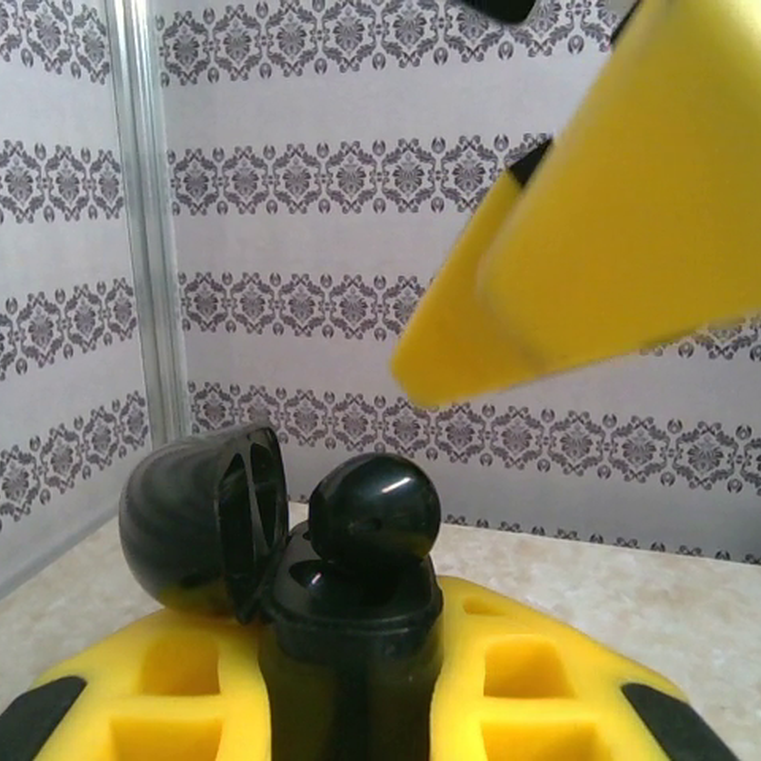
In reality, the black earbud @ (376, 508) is 16 mm wide.
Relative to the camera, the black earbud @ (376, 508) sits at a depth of 73 mm.
